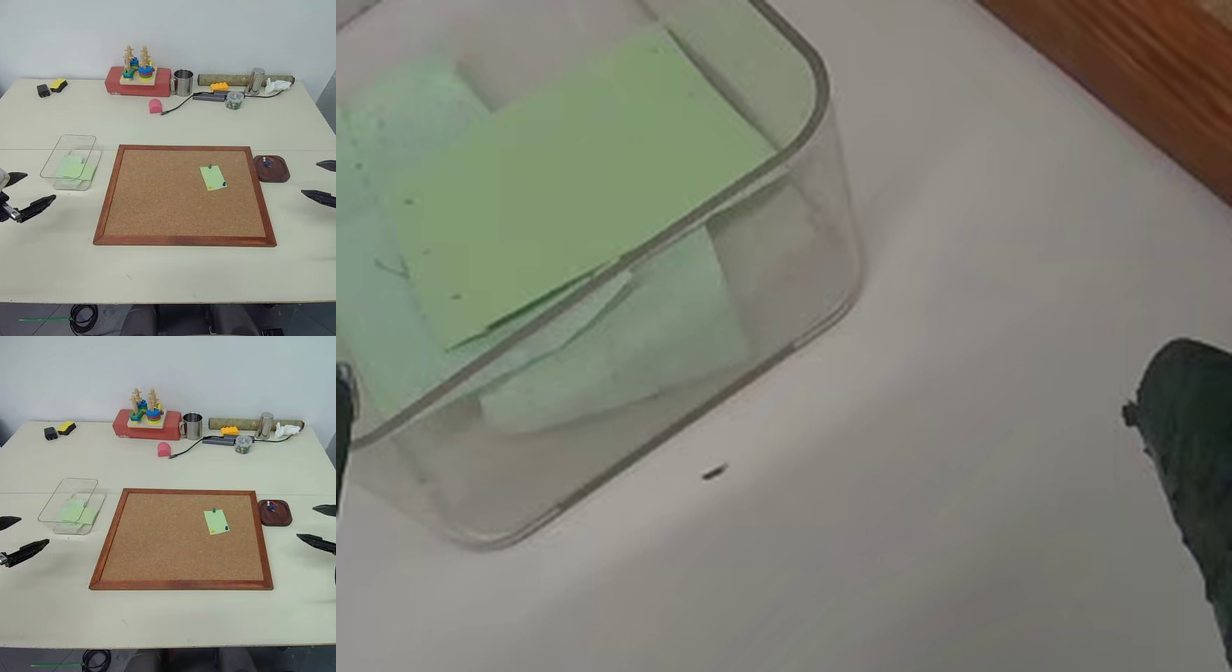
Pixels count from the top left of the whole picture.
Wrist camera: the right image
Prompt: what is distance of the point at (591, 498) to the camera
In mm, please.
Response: approximately 206 mm

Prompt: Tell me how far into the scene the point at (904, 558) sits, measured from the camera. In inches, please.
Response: approximately 7 in

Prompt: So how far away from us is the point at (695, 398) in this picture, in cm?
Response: approximately 21 cm

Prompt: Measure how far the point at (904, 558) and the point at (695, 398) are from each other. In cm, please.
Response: approximately 5 cm

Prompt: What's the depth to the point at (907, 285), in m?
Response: approximately 0.21 m

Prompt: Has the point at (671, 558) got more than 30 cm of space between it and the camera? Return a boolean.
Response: false

